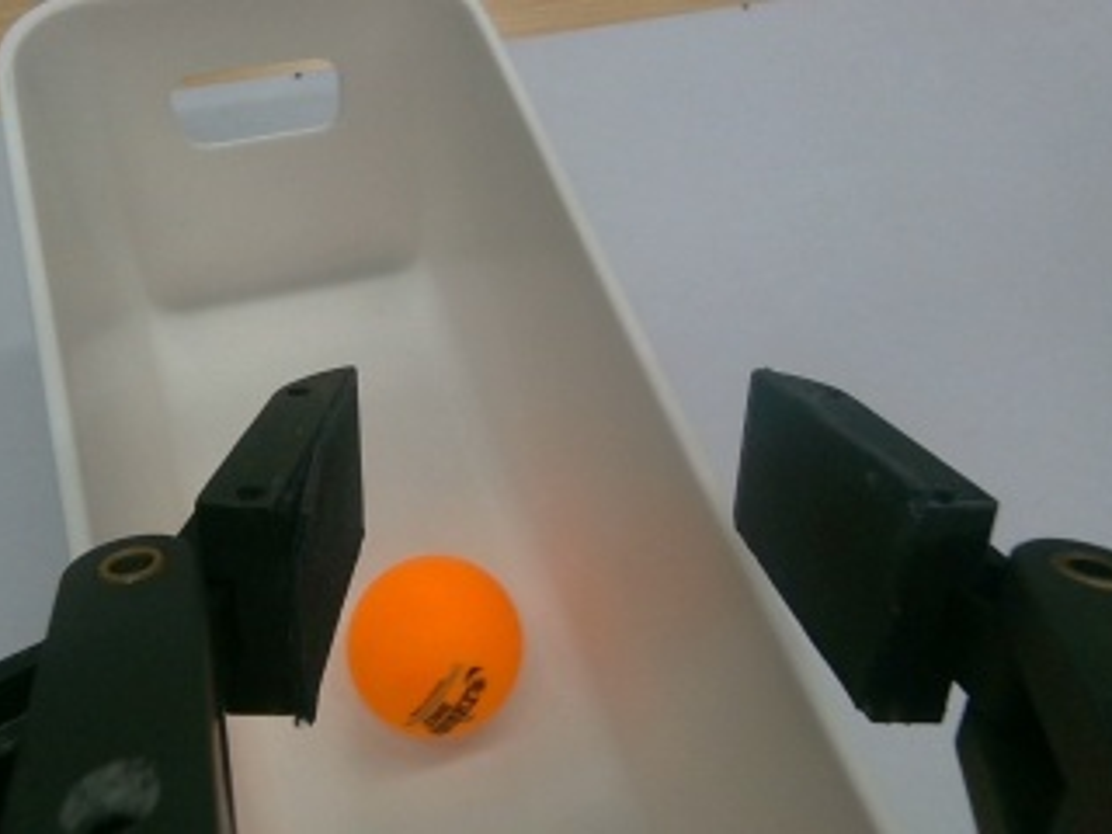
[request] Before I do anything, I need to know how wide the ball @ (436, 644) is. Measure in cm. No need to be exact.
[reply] 4 cm.
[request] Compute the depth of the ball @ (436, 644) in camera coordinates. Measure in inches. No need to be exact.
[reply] 7 in.
